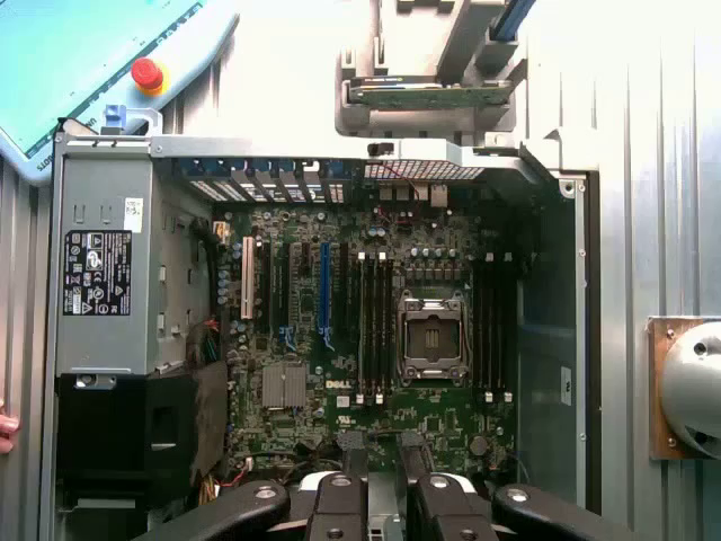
Pixel (x=325, y=291) has a depth from the camera of 23.0 cm.
As far as I can tell, the motherboard at (x=451, y=434) is 22.7 cm from the camera.
From the viewpoint of this photo, pixel (x=352, y=122) is 23.0 cm away.
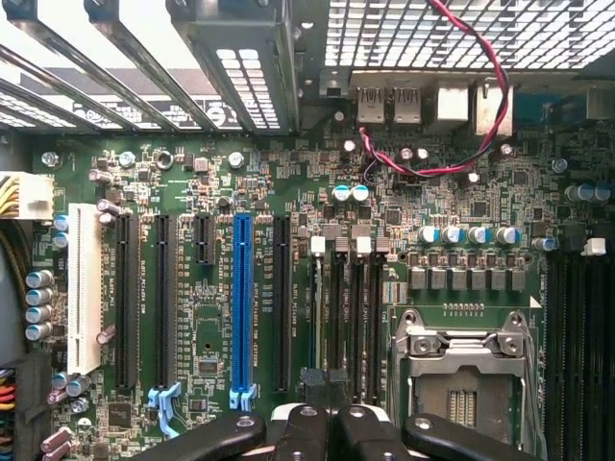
The ram at (x=316, y=317) has a depth from the camera of 19.8 cm.
As far as I can tell, pixel (x=274, y=274) is 19.7 cm from the camera.
From the viewpoint of this photo, the processor socket at (x=467, y=376) is 19.9 cm away.
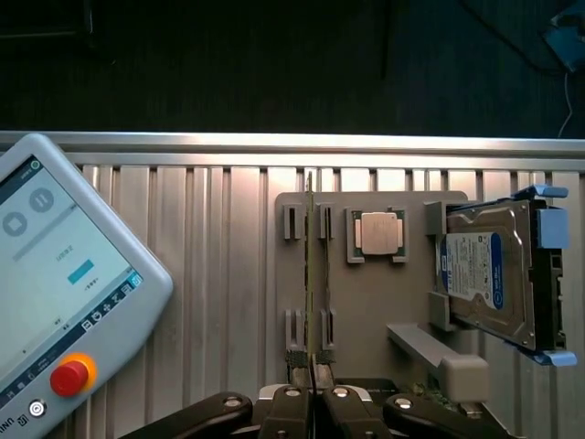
Pixel (x=264, y=320) has a depth from the camera of 38.2 cm.
As far as I can tell, the teach pendant at (x=56, y=302) is 34.6 cm from the camera.
From the viewpoint of this photo, the hard drive at (x=488, y=273) is 28.2 cm away.
